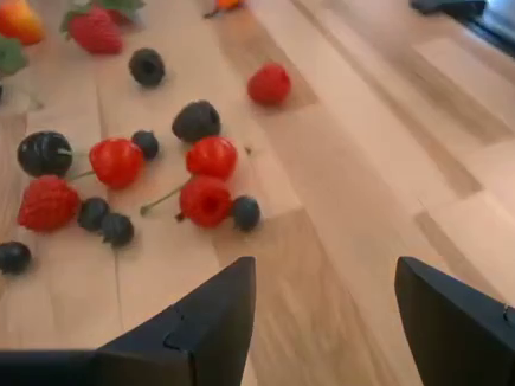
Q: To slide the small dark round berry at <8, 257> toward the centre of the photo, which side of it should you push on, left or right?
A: left
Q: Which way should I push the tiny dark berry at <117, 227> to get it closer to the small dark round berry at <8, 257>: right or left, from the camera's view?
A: left
